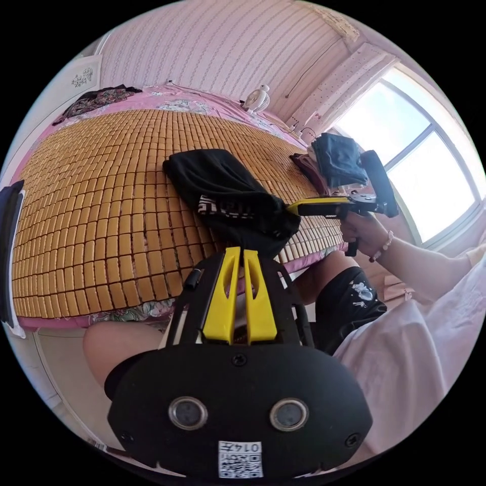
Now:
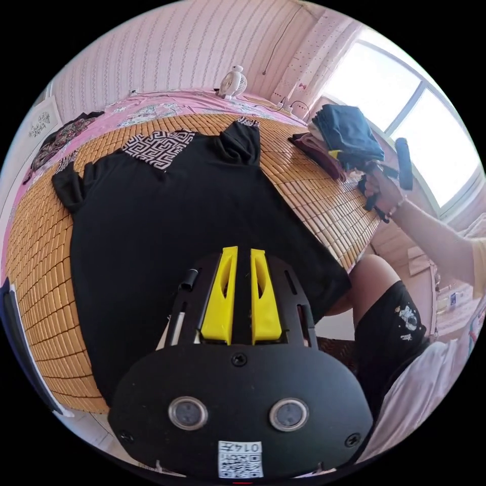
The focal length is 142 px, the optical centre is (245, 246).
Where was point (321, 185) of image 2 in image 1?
[306, 193]
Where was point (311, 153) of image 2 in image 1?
[305, 170]
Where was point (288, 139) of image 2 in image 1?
[289, 156]
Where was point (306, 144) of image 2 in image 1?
[302, 162]
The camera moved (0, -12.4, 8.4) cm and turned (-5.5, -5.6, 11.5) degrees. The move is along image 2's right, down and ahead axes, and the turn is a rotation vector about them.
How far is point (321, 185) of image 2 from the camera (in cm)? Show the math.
Same point in image 1: (306, 193)
Lens distortion: too large to triangulate
Depth: about 41.8 cm
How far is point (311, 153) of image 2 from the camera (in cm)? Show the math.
Same point in image 1: (305, 170)
Lens distortion: too large to triangulate
Depth: about 47.4 cm
